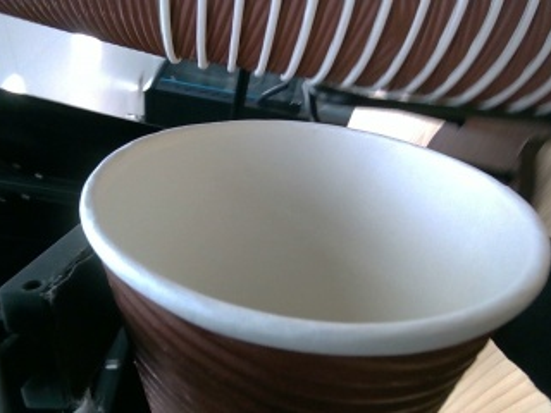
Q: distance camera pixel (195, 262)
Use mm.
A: 97 mm
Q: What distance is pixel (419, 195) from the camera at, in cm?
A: 9.5 cm
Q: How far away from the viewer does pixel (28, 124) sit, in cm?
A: 125.1 cm
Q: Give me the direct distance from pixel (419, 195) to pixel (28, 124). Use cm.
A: 148.1 cm
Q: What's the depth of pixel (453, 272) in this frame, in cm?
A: 8.3 cm
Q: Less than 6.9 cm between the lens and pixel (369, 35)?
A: no
